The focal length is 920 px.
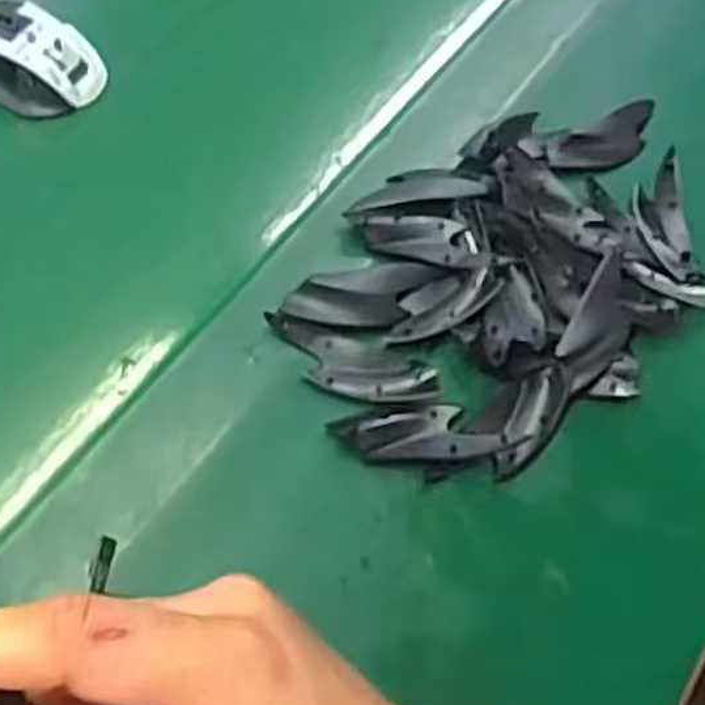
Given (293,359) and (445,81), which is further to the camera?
(445,81)

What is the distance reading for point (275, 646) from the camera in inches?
10.10

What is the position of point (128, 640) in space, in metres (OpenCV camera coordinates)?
(-0.057, 0.071, 0.235)

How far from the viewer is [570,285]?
56.7 cm

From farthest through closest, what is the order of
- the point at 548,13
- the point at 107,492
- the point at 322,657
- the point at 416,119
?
the point at 548,13
the point at 416,119
the point at 107,492
the point at 322,657

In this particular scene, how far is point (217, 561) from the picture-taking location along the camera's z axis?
479 mm

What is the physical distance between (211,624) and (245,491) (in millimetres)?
248

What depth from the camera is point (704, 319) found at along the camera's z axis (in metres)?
0.59

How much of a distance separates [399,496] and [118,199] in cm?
25.8

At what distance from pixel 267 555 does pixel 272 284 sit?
0.16 m

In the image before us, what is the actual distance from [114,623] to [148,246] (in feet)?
1.28

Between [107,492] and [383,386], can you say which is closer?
[107,492]

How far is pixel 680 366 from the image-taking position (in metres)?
0.57

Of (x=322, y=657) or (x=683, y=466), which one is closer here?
(x=322, y=657)

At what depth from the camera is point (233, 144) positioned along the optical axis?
2.012 feet

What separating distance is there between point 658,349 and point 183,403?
27.8 cm

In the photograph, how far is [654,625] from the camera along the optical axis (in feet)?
1.67

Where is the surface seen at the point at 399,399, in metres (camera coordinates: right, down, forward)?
(0.023, 0.024, 0.529)

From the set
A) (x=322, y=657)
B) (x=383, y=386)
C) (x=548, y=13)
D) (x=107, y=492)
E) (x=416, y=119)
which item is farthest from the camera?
(x=548, y=13)

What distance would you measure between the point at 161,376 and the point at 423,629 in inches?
7.34

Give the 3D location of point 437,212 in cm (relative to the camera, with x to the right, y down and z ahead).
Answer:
(5.0, -8.8, 57.8)

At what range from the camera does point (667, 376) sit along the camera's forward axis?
22.41 inches

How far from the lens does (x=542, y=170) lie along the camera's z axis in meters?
0.61
